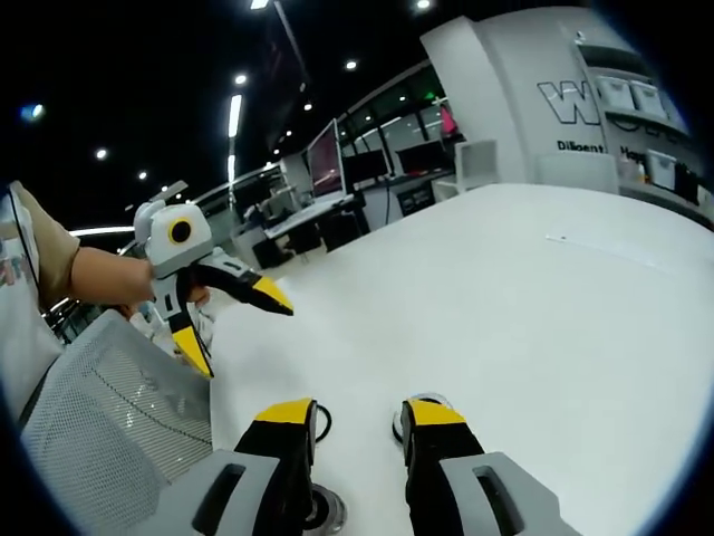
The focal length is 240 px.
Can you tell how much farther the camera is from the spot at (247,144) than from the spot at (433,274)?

2.88 m

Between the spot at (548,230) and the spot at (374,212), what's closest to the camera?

the spot at (548,230)

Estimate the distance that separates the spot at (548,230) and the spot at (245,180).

4.91 m

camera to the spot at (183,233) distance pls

0.19 m

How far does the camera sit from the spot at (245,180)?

3.98 m

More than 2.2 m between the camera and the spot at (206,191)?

yep

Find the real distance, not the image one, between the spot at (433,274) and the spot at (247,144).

4.28 m

